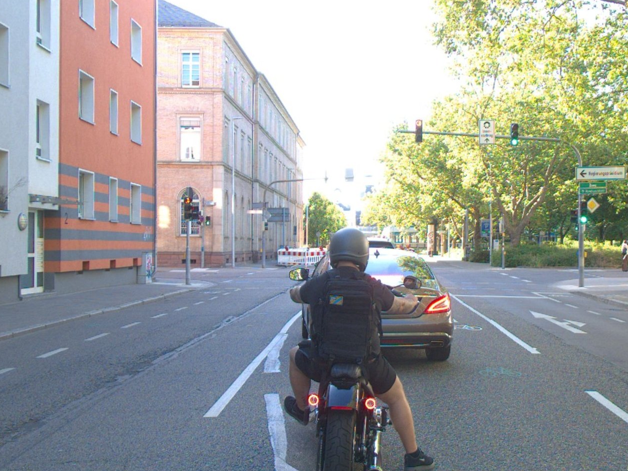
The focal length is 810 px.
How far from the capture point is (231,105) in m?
51.9

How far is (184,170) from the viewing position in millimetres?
49057

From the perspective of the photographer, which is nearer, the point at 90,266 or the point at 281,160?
the point at 90,266

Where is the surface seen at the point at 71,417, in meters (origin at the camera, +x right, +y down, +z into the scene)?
(-2.20, 1.59, 7.60)

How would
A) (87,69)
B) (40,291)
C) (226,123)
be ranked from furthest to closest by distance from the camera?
1. (226,123)
2. (87,69)
3. (40,291)

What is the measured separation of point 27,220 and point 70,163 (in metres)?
3.46

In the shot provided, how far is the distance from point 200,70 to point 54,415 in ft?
141

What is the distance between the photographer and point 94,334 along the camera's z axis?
47.7 ft

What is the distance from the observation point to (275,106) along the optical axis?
71878 millimetres

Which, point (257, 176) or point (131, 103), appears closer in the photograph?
point (131, 103)

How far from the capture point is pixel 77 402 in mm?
8269

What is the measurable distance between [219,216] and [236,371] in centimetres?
3939

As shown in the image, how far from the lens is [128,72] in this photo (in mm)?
28511

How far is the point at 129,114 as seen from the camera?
2855 cm

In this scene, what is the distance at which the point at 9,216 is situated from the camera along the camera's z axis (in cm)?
1935

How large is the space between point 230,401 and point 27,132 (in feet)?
47.3

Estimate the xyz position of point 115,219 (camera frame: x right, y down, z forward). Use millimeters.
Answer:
(-6547, -512, 27419)

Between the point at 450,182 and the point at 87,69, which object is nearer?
the point at 87,69

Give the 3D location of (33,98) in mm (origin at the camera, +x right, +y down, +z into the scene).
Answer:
(-6962, -3255, 20897)

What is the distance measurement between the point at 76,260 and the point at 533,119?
32.7 meters

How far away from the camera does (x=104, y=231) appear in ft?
85.4

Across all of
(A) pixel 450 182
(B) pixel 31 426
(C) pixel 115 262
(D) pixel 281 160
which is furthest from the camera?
(D) pixel 281 160

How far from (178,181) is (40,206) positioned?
1099 inches
